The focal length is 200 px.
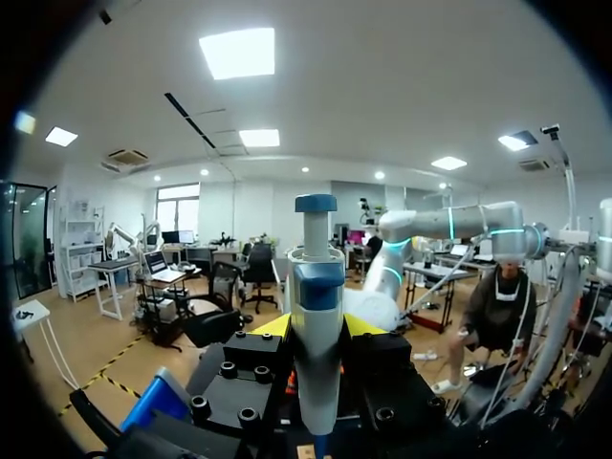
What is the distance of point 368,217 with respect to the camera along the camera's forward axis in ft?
7.916

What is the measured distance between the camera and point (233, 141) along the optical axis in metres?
2.828

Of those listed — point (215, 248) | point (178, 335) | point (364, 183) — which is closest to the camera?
point (178, 335)

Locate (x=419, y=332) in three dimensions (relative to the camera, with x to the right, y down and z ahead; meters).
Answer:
(1.242, 1.118, 2.035)

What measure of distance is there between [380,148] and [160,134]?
11.937 ft

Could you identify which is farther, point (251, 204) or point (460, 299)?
point (251, 204)

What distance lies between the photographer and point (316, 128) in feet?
8.576

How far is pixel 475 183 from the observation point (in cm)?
456.6

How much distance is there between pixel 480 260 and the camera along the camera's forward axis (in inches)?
97.77

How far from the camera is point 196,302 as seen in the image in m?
2.807

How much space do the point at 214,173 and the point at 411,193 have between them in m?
5.709

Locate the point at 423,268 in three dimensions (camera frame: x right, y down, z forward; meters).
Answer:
(1.368, 0.368, 2.327)

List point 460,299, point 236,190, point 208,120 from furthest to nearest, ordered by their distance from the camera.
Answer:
point 236,190, point 460,299, point 208,120

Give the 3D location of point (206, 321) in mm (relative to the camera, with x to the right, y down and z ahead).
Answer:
(-714, 535, 1103)

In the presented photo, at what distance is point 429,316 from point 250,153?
4.115m

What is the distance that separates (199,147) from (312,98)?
2217mm

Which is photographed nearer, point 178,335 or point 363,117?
point 178,335

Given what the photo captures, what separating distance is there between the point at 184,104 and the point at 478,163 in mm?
5162

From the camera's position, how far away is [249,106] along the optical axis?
75.05 inches

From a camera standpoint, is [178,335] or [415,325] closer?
[178,335]

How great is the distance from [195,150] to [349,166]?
124.01 inches

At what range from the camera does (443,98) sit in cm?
146.5

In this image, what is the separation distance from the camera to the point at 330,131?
2.720 m
